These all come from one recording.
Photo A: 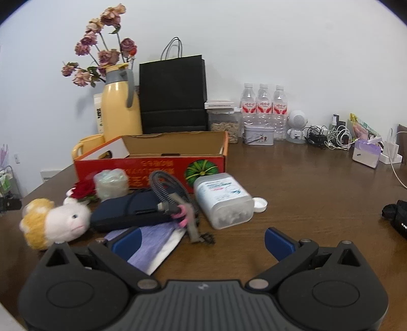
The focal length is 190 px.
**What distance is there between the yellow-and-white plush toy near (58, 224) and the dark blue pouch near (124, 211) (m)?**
Roughly 0.100m in a straight line.

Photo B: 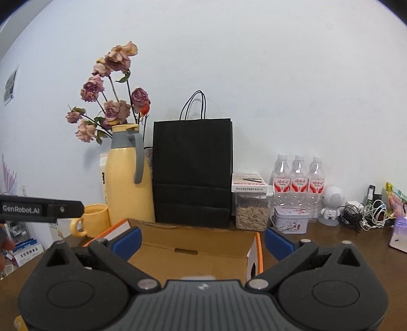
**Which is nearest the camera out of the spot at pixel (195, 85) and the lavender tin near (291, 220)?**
The lavender tin near (291, 220) is nearer the lens.

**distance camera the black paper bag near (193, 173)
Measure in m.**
Somewhere near 0.568m.

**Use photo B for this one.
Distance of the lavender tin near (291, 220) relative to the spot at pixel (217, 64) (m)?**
I'd say 0.573m.

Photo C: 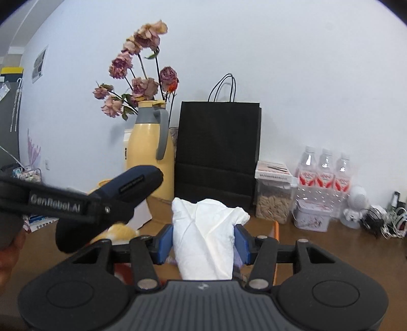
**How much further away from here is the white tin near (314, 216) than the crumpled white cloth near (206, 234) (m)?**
0.321m.

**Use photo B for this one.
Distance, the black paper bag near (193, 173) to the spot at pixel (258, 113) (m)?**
Around 0.298m.

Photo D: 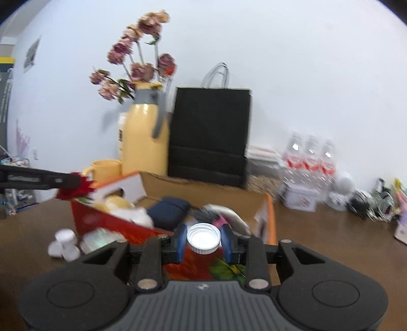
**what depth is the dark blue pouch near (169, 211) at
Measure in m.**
Looks like 0.349m.

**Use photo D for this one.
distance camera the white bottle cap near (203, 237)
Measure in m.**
0.131m.

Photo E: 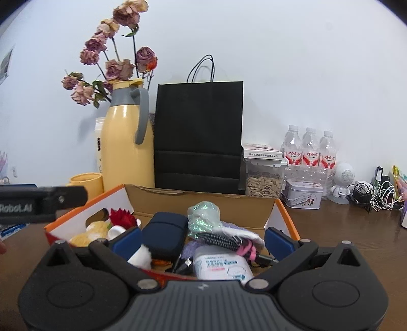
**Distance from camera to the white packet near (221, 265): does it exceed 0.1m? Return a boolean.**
True

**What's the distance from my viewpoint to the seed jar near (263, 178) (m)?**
About 0.479m.

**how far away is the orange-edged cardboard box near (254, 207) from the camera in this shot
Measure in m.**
Roughly 0.353m.

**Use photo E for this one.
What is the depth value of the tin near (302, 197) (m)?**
Its depth is about 0.464m.

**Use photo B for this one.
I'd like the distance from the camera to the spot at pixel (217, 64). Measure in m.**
Estimated at 0.576m.

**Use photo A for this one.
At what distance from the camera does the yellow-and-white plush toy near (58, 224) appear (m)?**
It's about 0.196m away.

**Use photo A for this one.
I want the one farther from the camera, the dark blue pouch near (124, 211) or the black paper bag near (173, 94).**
The black paper bag is deeper.

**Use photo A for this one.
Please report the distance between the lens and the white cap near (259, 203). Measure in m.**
0.286m.

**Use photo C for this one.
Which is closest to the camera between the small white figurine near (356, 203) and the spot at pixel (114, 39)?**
The small white figurine near (356, 203) is closer.

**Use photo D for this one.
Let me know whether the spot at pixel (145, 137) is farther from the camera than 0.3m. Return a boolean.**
True

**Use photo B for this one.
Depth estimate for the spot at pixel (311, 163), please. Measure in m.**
Depth: 0.581m.

